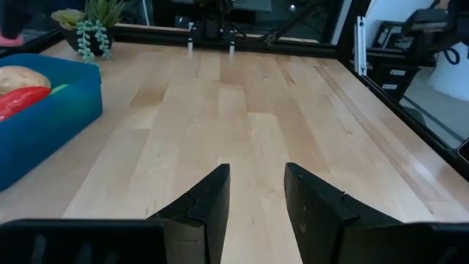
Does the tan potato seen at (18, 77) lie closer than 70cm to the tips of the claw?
Yes.

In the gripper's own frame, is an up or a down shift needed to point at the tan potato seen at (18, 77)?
Up.

